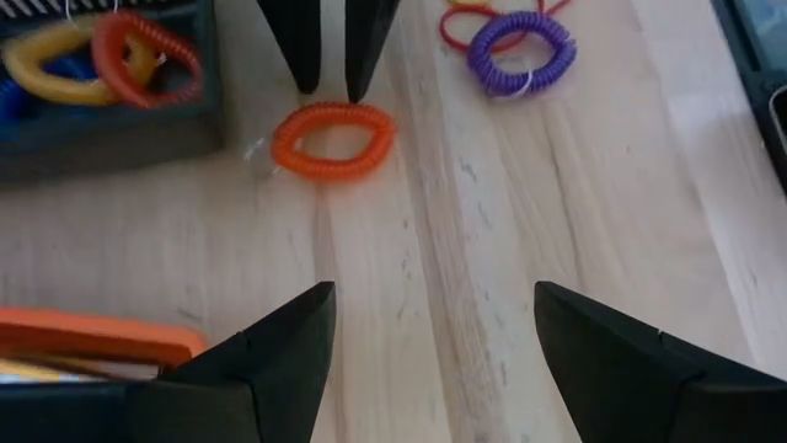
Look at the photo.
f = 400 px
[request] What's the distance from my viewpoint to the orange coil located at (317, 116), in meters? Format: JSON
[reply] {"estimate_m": 0.187}
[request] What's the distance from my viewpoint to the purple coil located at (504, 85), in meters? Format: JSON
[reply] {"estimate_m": 0.193}
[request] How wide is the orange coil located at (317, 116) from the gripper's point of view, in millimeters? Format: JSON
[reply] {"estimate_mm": 37}
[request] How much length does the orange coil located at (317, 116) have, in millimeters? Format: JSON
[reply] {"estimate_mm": 54}
